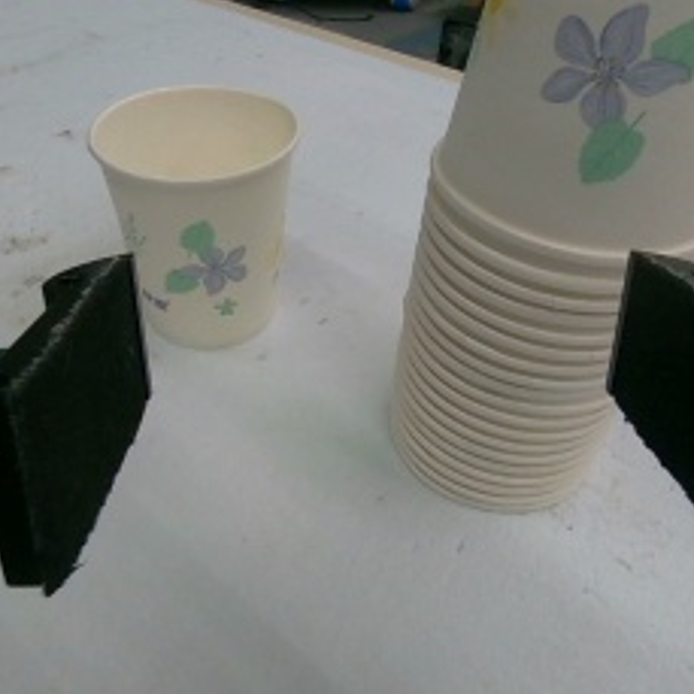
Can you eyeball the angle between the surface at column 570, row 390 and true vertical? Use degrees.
1
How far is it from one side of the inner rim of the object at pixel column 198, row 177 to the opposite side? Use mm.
66
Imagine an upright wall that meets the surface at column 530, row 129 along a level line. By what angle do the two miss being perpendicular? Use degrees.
84
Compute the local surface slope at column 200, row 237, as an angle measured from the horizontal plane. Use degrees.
84
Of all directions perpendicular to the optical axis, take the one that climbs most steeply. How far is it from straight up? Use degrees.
43
